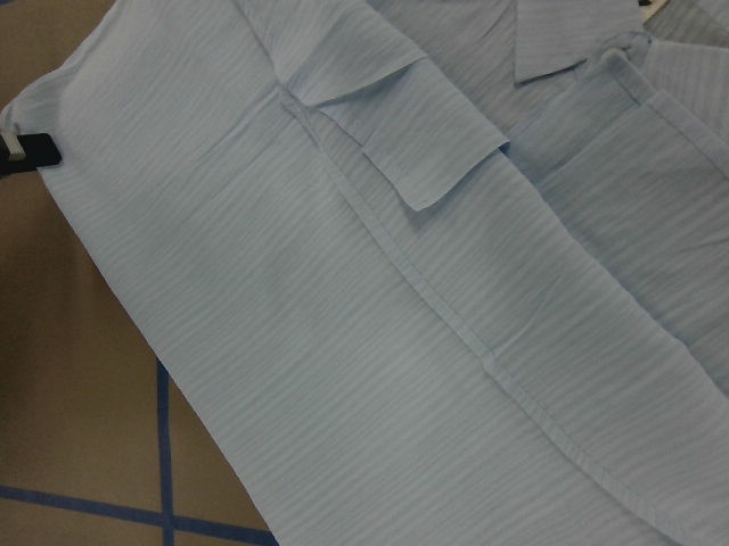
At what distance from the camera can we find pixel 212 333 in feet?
1.106

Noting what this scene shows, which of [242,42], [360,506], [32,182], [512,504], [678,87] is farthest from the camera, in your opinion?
[32,182]

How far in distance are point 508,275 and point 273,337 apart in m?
0.144

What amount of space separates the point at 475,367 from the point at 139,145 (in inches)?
10.38

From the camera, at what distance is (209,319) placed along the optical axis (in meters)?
0.338

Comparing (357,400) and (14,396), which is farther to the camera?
(14,396)

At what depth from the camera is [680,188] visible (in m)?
0.249

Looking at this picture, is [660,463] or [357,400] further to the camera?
[357,400]

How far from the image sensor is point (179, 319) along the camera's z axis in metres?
0.346

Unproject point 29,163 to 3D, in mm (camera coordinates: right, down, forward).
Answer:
(-233, -75, 363)

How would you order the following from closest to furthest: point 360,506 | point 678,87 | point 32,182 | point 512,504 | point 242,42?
point 678,87 < point 512,504 < point 360,506 < point 242,42 < point 32,182

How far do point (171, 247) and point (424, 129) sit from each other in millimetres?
183

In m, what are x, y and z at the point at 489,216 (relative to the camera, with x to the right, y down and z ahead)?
(0.065, -0.029, 0.278)

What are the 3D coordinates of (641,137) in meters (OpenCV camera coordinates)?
(0.133, -0.065, 0.254)

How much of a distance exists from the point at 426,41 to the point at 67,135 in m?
0.266

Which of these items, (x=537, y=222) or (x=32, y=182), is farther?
(x=32, y=182)

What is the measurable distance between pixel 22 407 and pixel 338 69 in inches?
13.62

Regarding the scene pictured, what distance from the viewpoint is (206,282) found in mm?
339

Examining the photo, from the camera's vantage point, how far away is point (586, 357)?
0.263 m

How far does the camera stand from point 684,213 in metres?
0.249

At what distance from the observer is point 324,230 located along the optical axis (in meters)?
0.310

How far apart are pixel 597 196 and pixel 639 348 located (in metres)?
0.077

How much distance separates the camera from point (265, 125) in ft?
1.061
